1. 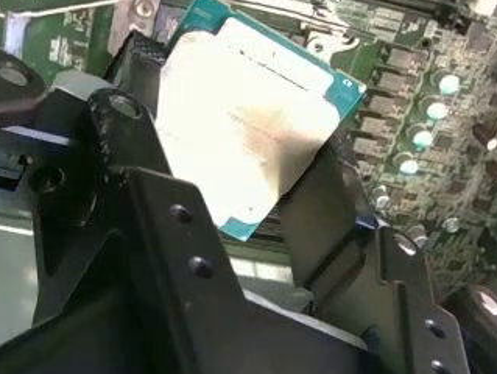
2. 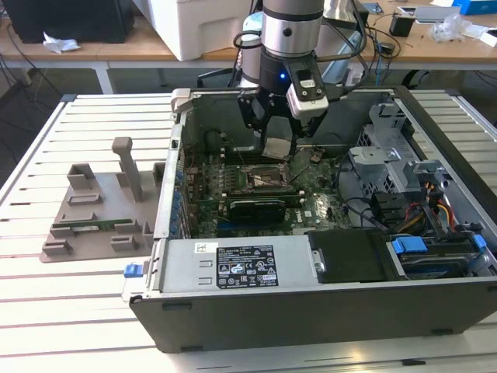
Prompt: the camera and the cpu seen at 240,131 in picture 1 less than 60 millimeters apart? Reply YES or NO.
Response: NO

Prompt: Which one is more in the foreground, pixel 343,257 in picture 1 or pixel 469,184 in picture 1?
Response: pixel 343,257 in picture 1

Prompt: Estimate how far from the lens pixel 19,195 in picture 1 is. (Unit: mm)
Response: 104

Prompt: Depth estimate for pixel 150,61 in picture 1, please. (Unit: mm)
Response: 138

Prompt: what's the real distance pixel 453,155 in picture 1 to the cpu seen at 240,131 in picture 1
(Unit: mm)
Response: 168

